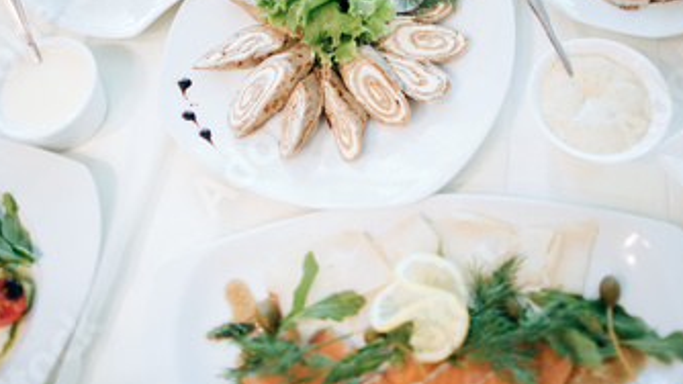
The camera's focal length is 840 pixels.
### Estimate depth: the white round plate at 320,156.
58.4 centimeters

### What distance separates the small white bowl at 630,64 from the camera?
57.4 centimeters

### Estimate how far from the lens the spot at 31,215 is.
58.3 centimeters

